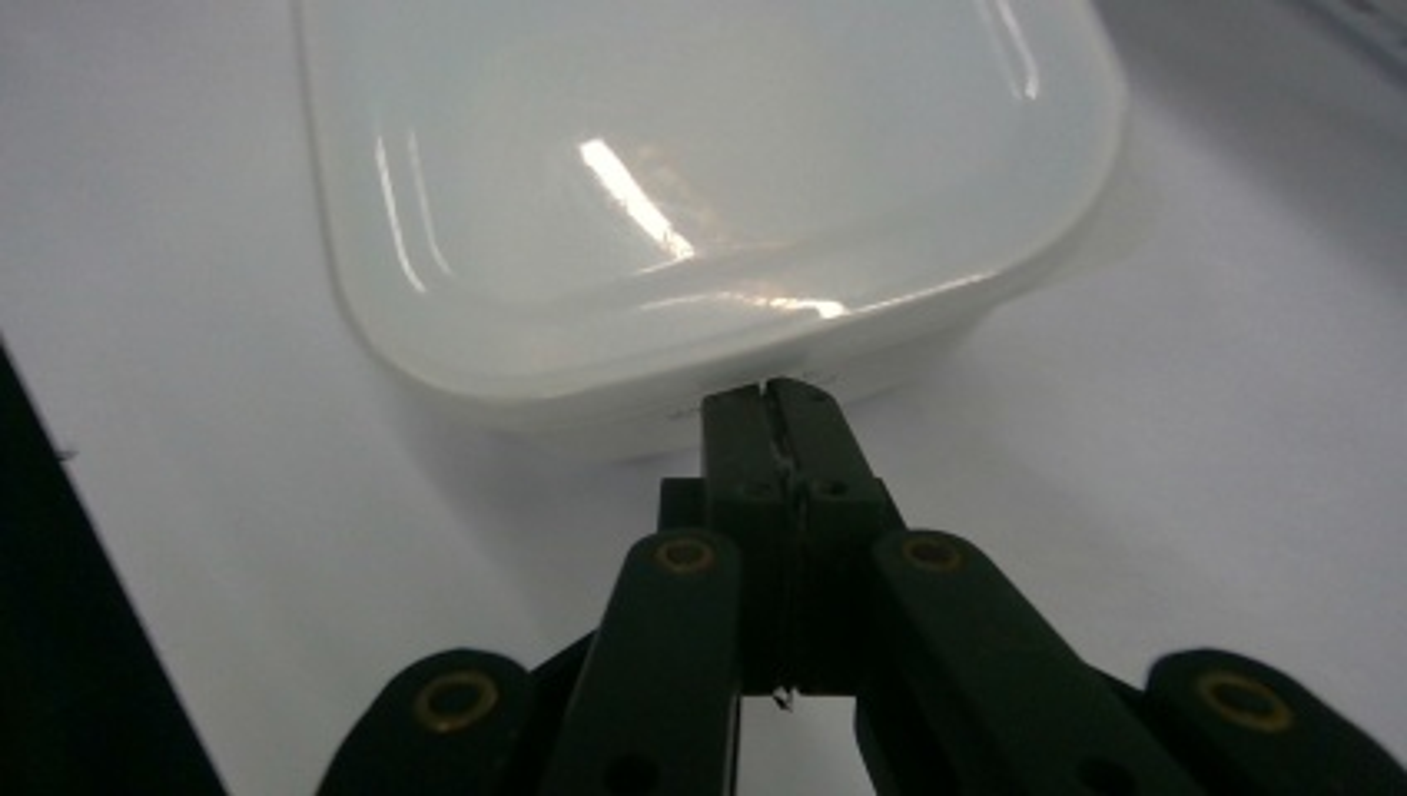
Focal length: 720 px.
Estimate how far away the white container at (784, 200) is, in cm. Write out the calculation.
Actual size ≈ 17.1 cm
Opposite edges: (330, 227), (1076, 227)
Size in the image = 1076 − 330 = 746 px
Distance = focal length × actual size / size in the image = 720 × 17.1 / 746 = 16.5 cm
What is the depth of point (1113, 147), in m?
0.16
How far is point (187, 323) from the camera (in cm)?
17.1
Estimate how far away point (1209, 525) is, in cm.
13.9
